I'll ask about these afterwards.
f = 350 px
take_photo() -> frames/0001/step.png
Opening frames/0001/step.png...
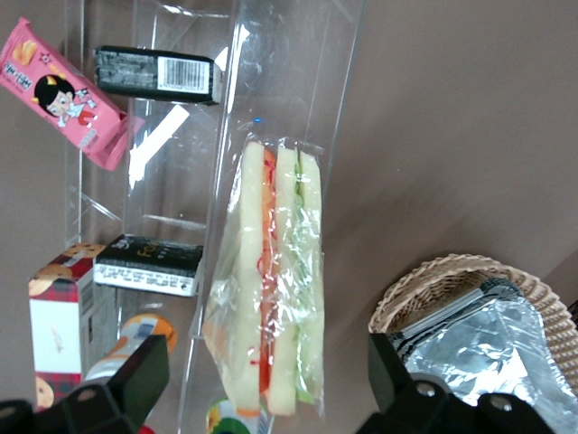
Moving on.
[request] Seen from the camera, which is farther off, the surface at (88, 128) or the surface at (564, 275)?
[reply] the surface at (564, 275)
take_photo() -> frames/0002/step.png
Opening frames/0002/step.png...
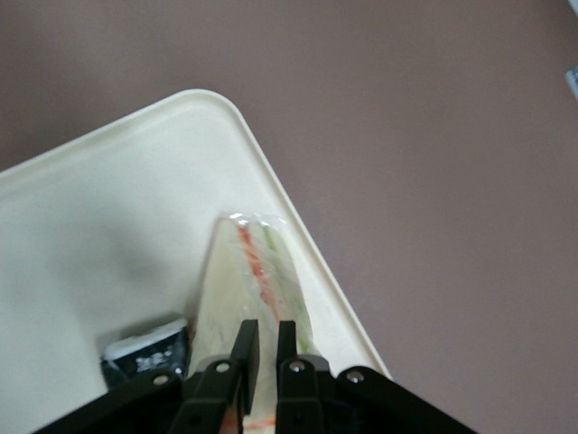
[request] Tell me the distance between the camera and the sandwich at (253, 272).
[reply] 204 millimetres
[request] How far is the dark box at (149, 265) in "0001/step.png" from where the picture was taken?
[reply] 259 millimetres
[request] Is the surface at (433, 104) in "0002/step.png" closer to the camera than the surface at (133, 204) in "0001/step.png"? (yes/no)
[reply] yes
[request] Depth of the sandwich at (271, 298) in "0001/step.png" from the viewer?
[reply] 175 millimetres
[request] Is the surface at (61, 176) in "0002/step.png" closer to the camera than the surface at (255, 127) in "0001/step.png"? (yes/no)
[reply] yes
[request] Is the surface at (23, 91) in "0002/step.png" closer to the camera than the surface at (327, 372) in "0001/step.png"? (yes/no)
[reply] yes
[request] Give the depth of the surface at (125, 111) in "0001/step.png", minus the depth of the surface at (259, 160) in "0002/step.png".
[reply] 53 millimetres
